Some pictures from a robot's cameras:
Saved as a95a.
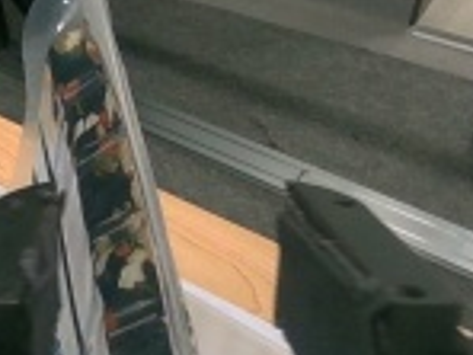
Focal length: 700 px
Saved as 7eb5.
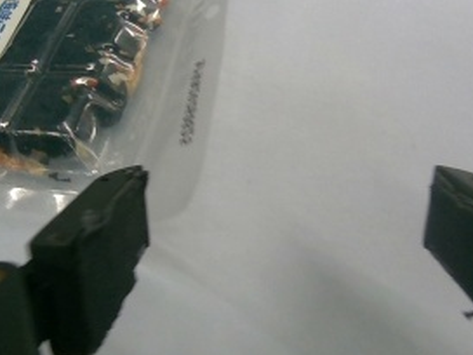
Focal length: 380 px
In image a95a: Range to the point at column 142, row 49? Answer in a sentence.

The camera depth at the point at column 142, row 49 is 5 feet.

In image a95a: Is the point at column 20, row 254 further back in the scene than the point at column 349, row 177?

No

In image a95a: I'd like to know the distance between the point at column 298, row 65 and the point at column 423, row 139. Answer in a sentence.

The distance of the point at column 298, row 65 from the point at column 423, row 139 is about 1 foot.

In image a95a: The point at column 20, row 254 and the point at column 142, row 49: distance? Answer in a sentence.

The distance of the point at column 20, row 254 from the point at column 142, row 49 is about 5 feet.

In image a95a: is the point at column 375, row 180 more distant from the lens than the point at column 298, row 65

No

